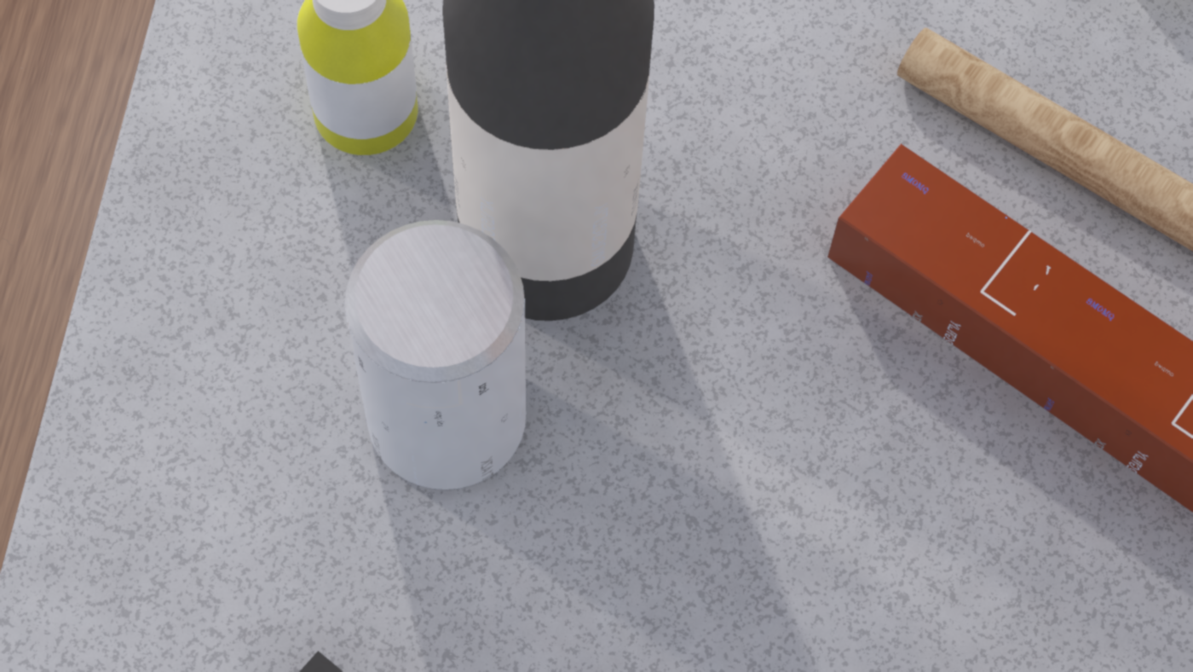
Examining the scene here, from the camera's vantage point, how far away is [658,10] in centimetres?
99.1

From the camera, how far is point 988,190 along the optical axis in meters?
0.957

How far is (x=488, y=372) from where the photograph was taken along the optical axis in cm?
79.4

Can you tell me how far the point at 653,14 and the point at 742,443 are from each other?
8.38 inches

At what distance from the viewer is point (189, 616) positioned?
2.848 ft

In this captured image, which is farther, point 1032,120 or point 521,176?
point 1032,120

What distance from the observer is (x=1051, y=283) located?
2.937 ft

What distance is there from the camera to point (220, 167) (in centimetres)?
95.2

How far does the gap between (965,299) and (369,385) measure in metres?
0.251

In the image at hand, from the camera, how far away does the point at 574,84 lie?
753 millimetres

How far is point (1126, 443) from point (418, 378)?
303 millimetres

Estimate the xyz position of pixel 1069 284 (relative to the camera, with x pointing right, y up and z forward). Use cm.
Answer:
(19.6, 2.1, 89.5)

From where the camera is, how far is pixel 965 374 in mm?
920

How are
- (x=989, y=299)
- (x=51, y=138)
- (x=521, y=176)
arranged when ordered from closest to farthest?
(x=521, y=176), (x=989, y=299), (x=51, y=138)

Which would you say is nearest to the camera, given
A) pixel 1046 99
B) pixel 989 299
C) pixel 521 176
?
pixel 521 176

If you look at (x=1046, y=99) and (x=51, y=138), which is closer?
(x=1046, y=99)

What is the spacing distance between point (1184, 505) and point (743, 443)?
0.184 metres

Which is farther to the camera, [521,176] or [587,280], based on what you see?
[587,280]

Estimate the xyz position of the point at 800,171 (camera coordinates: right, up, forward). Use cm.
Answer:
(9.1, 7.3, 95.8)

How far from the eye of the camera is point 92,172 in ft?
6.406

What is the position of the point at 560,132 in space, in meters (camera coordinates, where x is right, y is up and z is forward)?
(-0.013, 0.073, 0.778)

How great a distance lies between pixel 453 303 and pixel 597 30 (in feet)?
0.388

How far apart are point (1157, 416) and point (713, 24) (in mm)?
272
